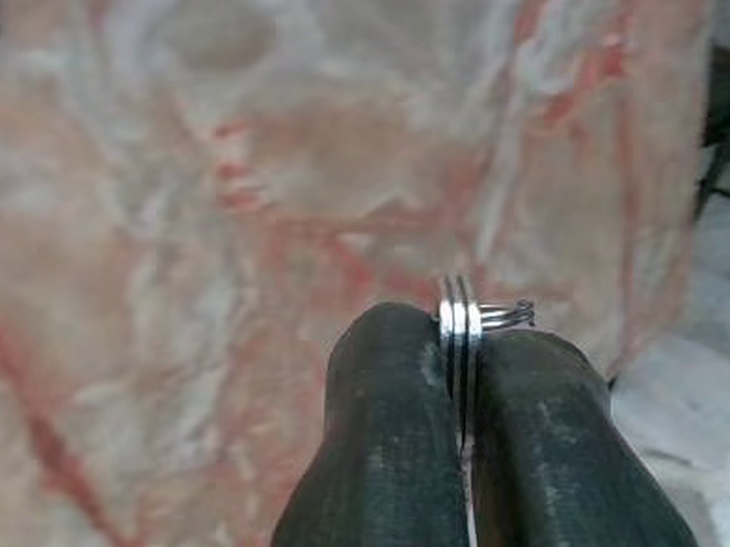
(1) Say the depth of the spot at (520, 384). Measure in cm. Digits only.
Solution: 8
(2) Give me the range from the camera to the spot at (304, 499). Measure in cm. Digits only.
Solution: 7
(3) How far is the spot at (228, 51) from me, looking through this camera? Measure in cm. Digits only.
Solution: 41
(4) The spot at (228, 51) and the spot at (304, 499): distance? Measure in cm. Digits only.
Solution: 38
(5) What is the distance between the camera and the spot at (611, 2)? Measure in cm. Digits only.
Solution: 64
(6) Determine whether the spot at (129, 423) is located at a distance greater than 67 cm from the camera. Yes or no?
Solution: no
